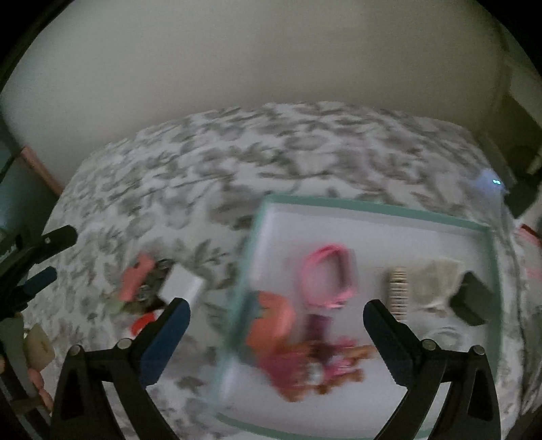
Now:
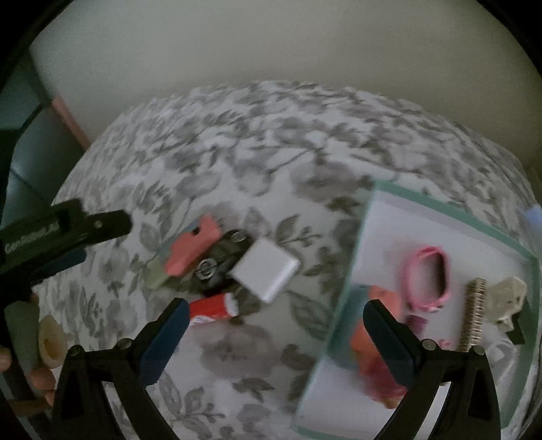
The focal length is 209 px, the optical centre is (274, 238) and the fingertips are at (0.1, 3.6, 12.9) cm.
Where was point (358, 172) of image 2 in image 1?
[260, 190]
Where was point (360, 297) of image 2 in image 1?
[251, 303]
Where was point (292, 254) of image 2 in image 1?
[197, 273]
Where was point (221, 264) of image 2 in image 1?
[152, 288]
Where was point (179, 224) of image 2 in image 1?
[129, 260]
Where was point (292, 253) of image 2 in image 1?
[197, 273]
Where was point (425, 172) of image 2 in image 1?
[335, 171]
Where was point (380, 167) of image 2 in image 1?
[282, 180]
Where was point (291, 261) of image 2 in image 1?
[196, 279]
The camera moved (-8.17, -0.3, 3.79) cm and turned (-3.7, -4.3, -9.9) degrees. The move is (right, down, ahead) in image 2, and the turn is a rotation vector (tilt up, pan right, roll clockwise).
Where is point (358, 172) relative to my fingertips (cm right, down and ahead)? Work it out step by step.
Same point in image 1: (260, 190)
Lens distortion: too large to triangulate
Depth by eye ≈ 21.6 cm
Right of the camera ≈ 9.6 cm
Down from the camera ≈ -7.5 cm
Offset = (right, down, depth) − fingertips = (9.6, -7.5, 21.6) − (0.1, 3.6, 12.9) = (9.5, -11.1, 8.7) cm
Would closing now pinch that exact spot? no
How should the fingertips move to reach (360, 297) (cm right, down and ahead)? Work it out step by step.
Same point in image 1: (251, 303)
Lens distortion: too large to triangulate
Depth by eye ≈ 14.8 cm
Right of the camera ≈ 6.7 cm
Down from the camera ≈ 4.6 cm
Offset = (right, down, depth) − fingertips = (6.7, 4.6, 14.8) − (0.1, 3.6, 12.9) = (6.6, 1.0, 1.9) cm
Would closing now pinch that exact spot? no
